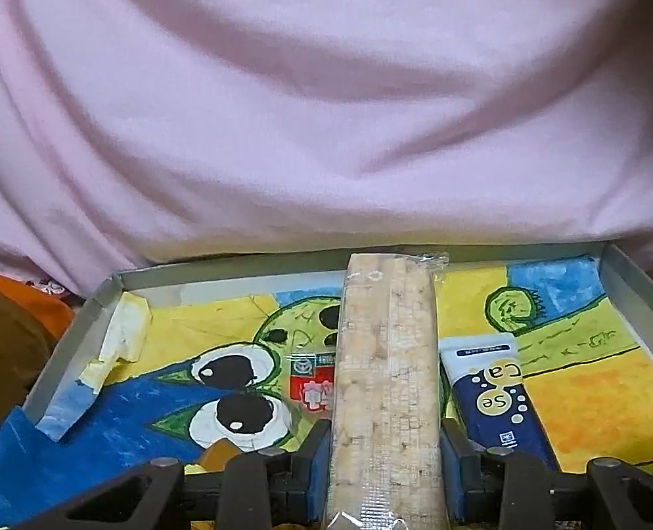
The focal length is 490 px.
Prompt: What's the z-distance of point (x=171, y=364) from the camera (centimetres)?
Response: Its depth is about 28.3 centimetres.

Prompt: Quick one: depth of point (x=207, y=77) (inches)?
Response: Looks like 11.7 inches.

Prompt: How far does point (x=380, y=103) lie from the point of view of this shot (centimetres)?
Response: I'd estimate 29.4 centimetres.

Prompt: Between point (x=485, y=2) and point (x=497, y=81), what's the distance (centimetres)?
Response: Around 6.1 centimetres.

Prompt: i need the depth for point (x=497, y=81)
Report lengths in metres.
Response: 0.283 metres, roughly.

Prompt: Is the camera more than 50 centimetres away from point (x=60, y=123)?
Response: no

